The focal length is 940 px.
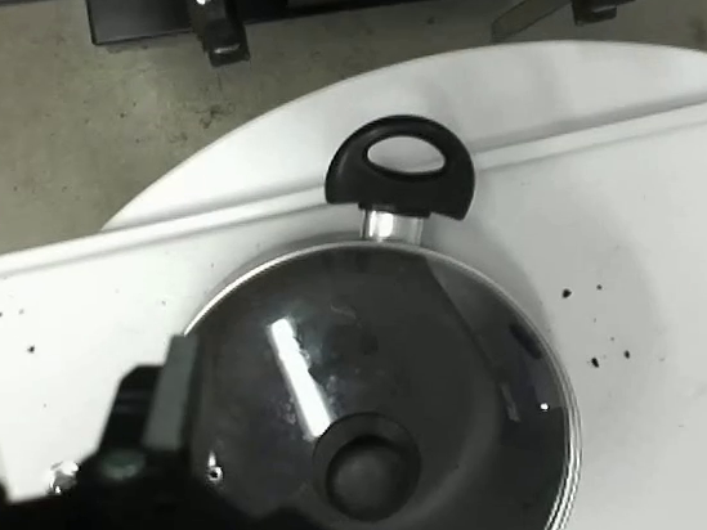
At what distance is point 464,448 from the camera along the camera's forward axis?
579 mm

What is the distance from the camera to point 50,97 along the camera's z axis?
154.2cm

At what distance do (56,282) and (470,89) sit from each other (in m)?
0.313

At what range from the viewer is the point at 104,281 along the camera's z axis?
2.137ft

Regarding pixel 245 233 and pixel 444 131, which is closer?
pixel 444 131

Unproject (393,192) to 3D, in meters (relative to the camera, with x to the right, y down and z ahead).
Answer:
(0.023, -0.042, 0.553)

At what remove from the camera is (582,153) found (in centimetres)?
63.5

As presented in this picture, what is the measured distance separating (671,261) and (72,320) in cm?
41.2

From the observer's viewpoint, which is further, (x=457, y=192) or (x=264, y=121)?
(x=264, y=121)

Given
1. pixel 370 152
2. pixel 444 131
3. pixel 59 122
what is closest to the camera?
pixel 444 131

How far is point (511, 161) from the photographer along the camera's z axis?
0.625m

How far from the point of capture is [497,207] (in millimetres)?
638

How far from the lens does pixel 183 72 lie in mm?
1540

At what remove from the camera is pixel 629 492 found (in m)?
0.672

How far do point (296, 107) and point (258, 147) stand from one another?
37 millimetres

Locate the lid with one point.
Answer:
[392, 338]

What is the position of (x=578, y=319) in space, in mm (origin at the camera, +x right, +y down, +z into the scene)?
(152, 37, 653)

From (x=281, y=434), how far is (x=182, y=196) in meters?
0.175
